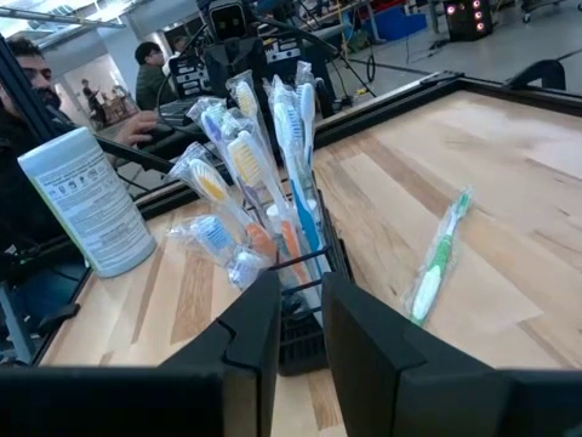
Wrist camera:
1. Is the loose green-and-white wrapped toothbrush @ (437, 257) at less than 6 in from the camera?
No.
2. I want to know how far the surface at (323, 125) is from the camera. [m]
About 0.799 m.
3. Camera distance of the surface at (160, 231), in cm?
It's 68.9 cm away.
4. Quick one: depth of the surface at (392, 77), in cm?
439.1 cm, roughly.
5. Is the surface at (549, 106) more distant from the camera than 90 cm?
No.
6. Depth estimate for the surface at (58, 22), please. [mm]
Estimated at 4194 mm.
